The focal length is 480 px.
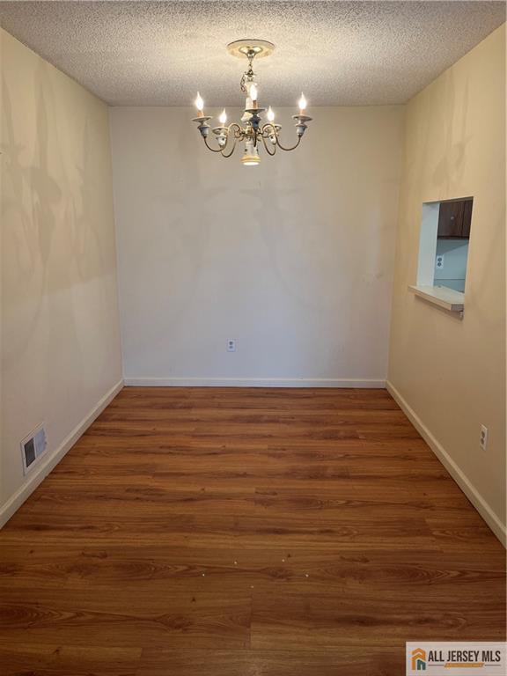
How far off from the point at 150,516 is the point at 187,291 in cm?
229

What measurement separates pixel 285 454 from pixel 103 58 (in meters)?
2.77

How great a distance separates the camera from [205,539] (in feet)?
7.94

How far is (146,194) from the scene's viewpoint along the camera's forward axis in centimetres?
423

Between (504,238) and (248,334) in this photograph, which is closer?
(504,238)

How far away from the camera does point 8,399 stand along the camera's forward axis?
8.37 feet

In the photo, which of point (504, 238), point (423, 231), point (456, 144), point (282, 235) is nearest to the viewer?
point (504, 238)

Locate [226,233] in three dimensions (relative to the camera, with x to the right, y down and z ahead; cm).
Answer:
(-24, -94, 430)

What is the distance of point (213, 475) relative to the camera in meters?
3.02

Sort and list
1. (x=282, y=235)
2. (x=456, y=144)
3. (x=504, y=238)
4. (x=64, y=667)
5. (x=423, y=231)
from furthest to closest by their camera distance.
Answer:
(x=282, y=235) > (x=423, y=231) > (x=456, y=144) > (x=504, y=238) > (x=64, y=667)

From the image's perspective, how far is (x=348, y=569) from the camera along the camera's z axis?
221 cm

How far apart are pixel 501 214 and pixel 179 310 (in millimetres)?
2855

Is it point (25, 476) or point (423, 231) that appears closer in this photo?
point (25, 476)

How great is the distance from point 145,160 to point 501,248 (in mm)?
3030

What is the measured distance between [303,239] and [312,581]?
2.94 meters

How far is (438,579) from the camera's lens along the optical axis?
2141 mm

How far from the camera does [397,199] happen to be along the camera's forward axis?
420 centimetres

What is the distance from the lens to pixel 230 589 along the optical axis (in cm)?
209

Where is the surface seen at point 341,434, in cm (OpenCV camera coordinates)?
(67, 73, 362)

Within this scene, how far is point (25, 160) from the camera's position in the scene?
2711 mm

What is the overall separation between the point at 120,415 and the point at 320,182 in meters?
2.64

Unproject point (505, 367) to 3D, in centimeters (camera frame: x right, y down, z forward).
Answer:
(124, 15, 235)

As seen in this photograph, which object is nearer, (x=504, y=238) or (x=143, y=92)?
(x=504, y=238)
